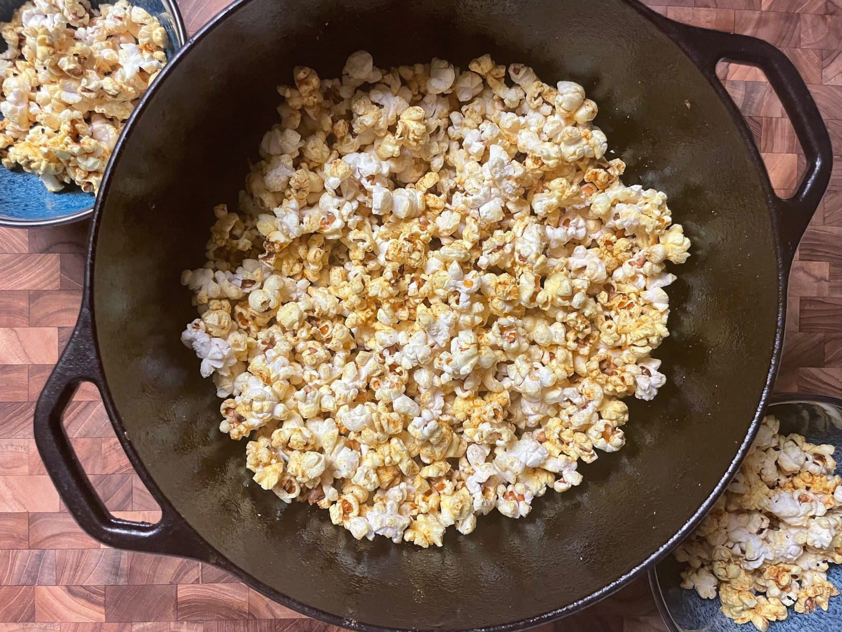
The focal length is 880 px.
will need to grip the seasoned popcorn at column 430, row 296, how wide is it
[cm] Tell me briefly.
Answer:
roughly 23.7 cm
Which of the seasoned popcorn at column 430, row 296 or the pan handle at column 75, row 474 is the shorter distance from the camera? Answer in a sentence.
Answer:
Pretty sure it's the pan handle.
